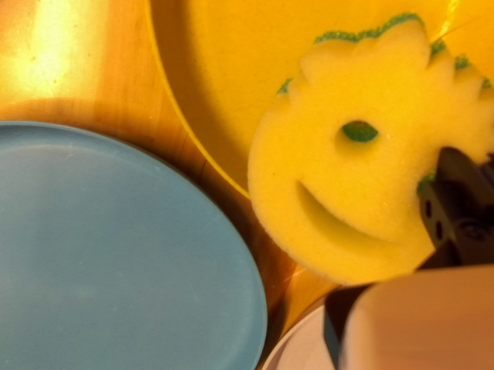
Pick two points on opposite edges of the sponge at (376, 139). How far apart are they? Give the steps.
Real span: about 9.1 cm
Edges: (293, 258), (438, 53)
Apparent span = sqrt((438 - 293)^2 + (258 - 53)^2) = 251 px
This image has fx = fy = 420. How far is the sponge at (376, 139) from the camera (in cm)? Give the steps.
Depth = focal length * real span / apparent span = 420 * 9.1 / 251 = 15.2 cm
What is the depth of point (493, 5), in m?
0.21
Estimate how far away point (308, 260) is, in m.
0.17
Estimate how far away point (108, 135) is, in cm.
22.5
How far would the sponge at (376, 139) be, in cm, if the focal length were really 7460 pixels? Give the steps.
Depth = focal length * real span / apparent span = 7460 * 9.1 / 251 = 270.5 cm
